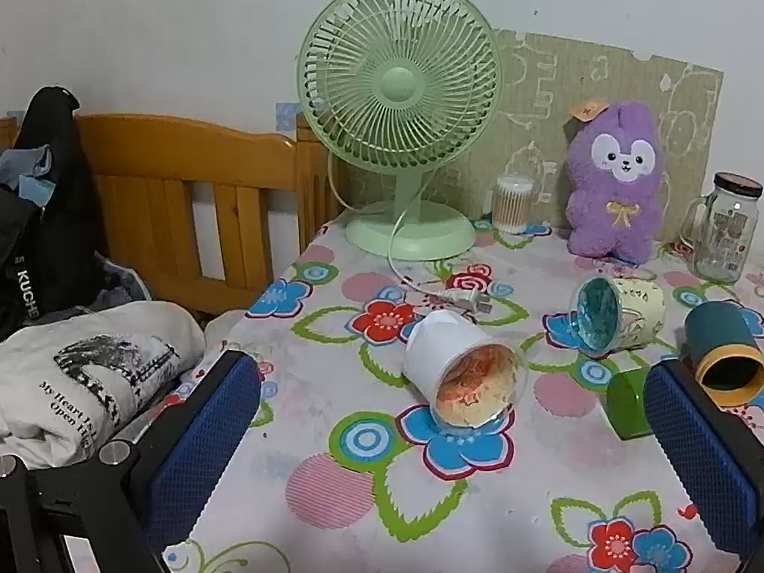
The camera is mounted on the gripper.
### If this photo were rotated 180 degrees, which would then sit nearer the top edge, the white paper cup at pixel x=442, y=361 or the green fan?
The white paper cup.

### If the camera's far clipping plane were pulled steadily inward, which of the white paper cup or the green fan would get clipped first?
The green fan.

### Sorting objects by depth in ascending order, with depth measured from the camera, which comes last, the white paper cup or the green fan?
The green fan.

